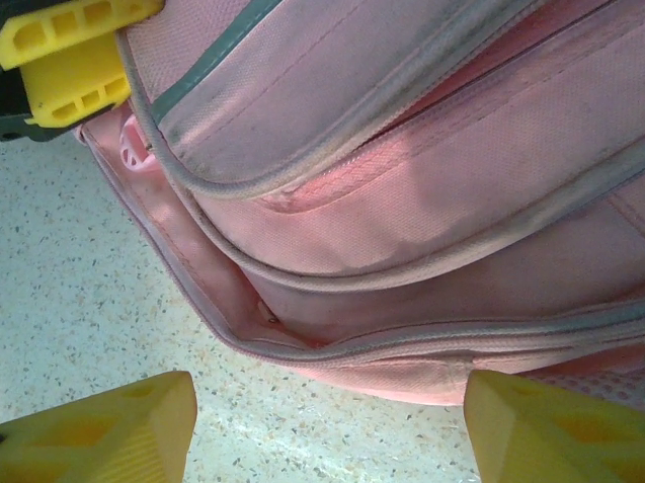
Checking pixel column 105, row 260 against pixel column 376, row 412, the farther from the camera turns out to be pixel column 105, row 260.
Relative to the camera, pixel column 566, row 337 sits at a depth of 8.5 cm.
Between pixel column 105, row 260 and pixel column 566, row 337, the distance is 24.1 cm.
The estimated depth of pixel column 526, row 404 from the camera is 7.2 cm.
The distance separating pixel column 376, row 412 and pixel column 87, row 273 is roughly 19.0 cm.
